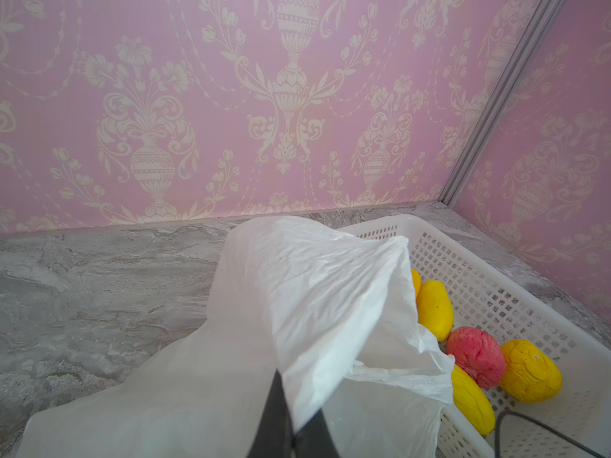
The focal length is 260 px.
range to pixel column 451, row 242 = 48.8 cm
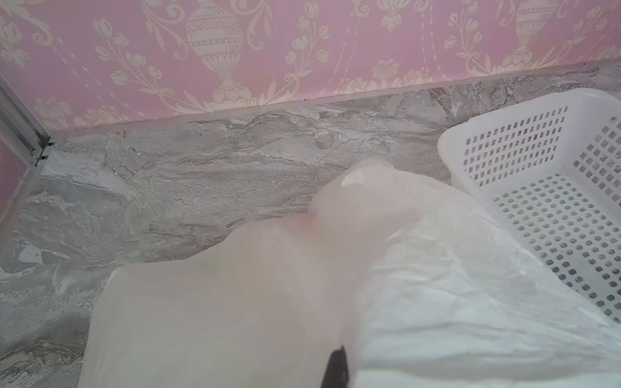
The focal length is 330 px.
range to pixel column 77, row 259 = 43.4 cm
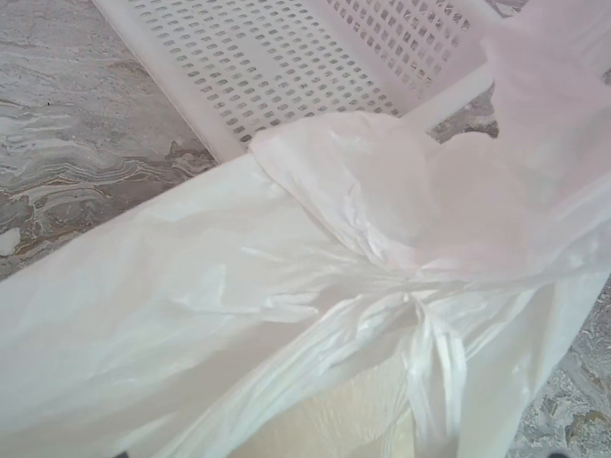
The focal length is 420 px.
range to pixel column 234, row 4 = 43.2 cm
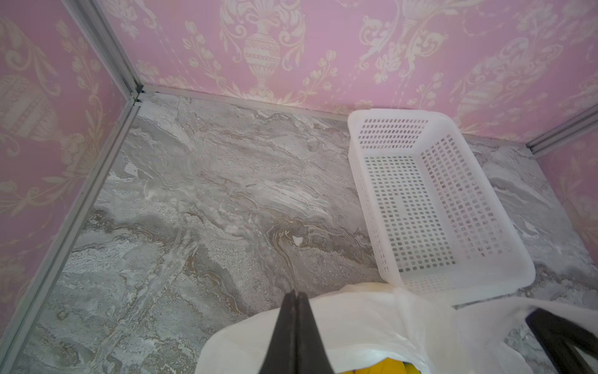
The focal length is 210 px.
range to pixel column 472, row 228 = 43.0 cm
